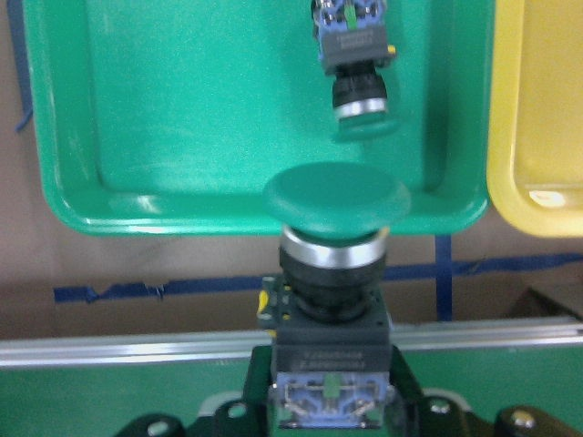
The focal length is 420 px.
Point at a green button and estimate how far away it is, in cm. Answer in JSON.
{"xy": [334, 196], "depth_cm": 11.4}
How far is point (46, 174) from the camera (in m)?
0.234
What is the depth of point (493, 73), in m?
0.218
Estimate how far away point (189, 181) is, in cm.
25.8
